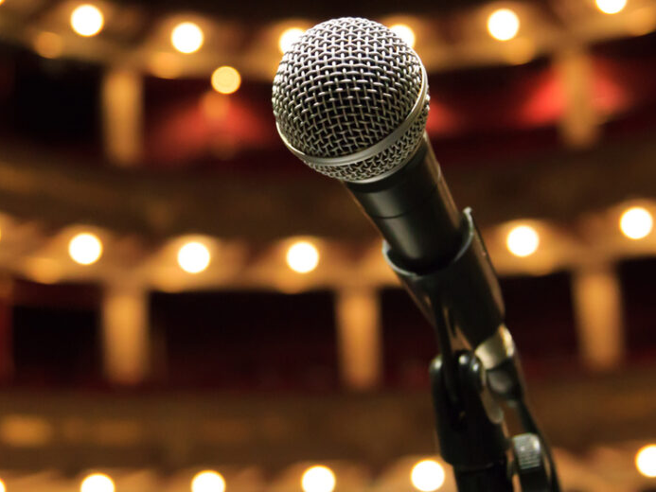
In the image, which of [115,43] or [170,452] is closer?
[170,452]

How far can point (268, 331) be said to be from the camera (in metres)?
16.1

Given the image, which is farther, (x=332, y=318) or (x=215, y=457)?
(x=332, y=318)

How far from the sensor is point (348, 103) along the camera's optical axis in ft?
4.61

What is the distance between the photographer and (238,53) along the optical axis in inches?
630

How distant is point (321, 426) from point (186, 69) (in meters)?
6.16

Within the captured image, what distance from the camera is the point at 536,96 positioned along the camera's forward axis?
16191mm

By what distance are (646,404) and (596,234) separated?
2.54 meters

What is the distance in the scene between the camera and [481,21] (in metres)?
15.5

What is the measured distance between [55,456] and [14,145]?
3893 millimetres

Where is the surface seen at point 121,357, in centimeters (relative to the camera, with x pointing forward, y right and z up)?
(1426, -282, -152)

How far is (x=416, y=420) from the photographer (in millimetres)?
12764

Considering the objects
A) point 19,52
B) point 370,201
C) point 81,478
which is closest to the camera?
point 370,201

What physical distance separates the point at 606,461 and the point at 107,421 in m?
5.88

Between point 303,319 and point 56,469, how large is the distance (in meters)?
5.13

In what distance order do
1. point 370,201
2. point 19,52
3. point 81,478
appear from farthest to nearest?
point 19,52, point 81,478, point 370,201

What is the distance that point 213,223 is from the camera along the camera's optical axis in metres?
13.9

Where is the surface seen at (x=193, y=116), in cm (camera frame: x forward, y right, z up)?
(1664, -214, 206)

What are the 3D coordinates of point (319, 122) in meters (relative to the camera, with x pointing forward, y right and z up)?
(1.42, -0.01, 0.17)

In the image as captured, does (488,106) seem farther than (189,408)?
Yes

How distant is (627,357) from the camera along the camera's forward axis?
1335 cm

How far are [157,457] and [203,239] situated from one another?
118 inches

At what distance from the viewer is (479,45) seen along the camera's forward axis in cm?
1584
